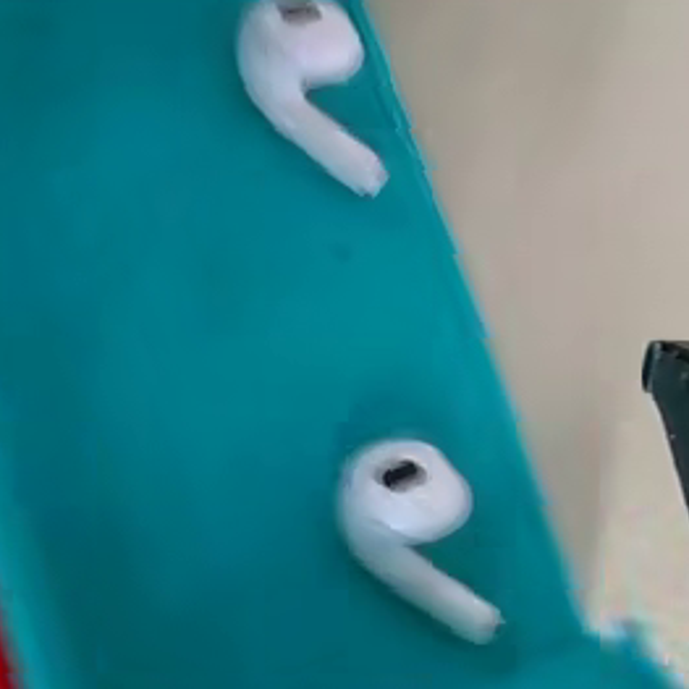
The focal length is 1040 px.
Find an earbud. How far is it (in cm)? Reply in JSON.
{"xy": [407, 499], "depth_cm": 18.0}
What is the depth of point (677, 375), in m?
0.099
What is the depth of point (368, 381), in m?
0.191
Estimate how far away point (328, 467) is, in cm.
18.8
